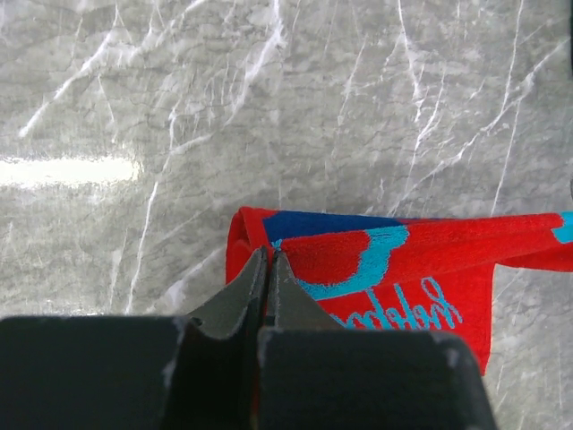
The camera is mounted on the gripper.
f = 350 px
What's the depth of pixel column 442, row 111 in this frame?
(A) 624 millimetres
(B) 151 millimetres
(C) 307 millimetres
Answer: C
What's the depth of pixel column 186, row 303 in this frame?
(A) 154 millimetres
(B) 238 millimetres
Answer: B
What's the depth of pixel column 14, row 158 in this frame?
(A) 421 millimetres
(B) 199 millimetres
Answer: B
